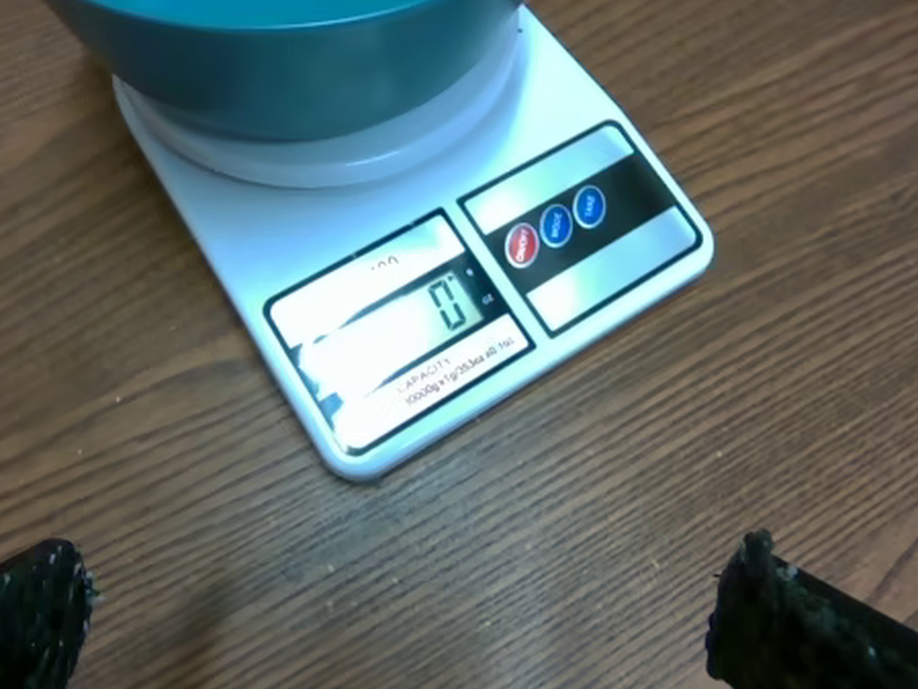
- TCP to the white scale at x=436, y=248 along tool axis (centimeters): 14
